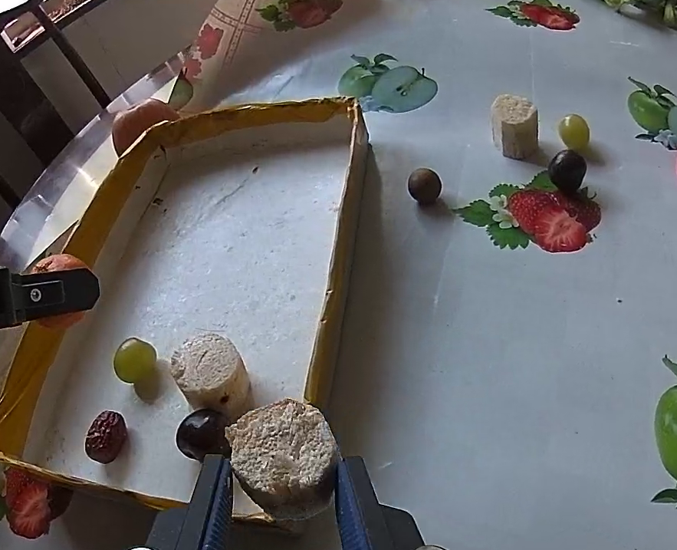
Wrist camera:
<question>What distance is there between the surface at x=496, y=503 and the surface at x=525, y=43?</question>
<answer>~38.3 cm.</answer>
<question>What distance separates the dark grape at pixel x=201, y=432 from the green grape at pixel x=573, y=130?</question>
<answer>~30.5 cm.</answer>
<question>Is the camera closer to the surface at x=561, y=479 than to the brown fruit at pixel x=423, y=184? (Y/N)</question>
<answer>Y.</answer>
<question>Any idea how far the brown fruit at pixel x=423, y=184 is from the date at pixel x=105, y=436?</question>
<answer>~23.4 cm.</answer>
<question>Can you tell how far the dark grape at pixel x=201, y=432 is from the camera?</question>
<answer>~19.8 cm.</answer>
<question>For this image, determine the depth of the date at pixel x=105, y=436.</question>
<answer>~21.4 cm.</answer>
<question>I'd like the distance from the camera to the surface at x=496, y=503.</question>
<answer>~17.0 cm.</answer>
